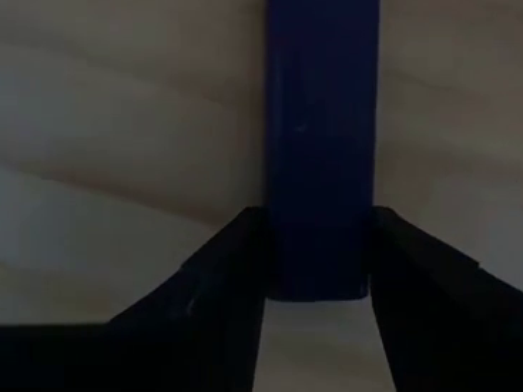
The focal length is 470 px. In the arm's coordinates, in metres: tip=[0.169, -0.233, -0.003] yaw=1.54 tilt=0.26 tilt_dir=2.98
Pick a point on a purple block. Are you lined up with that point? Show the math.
Purple block: at (321, 120)
Spot straight below the gripper: (318, 223)
Gap right in the picture ≈ 0.000 m
Gap up in the picture ≈ 0.024 m
Picture right, in the arm's axes = (cos(yaw), sin(yaw)) = (cos(1.54), sin(1.54)) = (0.031, 1.000)
Picture up, in the arm's axes = (-sin(yaw), cos(yaw)) = (-1.000, 0.031)
Move = gap right * picture right + gap up * picture up = 0.000 * (0.031, 1.000) + 0.024 * (-1.000, 0.031) = (-0.024, 0.001) m
New position = tip + move = (0.169, -0.233) + (-0.024, 0.001) = (0.145, -0.232) m
Length of the move = sqrt((-0.024)^2 + 0.001^2) = 0.024 m
Lined up (within 0.02 m)? 0.024 >= 0.02, so no
